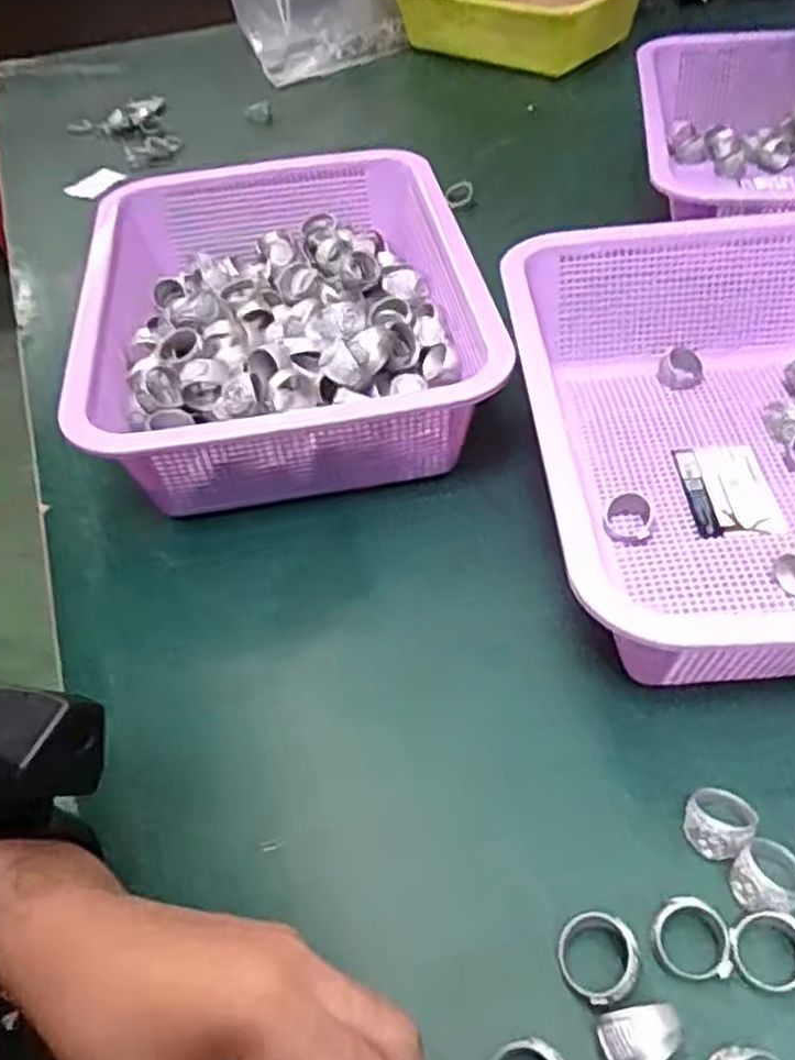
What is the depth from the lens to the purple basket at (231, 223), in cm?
51.7
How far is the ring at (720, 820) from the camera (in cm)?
32.2
